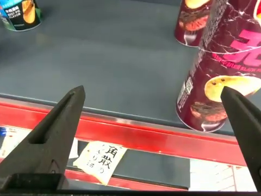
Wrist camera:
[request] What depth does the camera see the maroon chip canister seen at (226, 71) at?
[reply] 13.2 centimetres
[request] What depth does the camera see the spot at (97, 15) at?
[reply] 35.6 centimetres
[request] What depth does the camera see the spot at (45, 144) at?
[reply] 7.7 centimetres
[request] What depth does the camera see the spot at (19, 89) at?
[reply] 23.9 centimetres
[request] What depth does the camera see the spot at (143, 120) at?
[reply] 21.7 centimetres
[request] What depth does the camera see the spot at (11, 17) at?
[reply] 29.2 centimetres
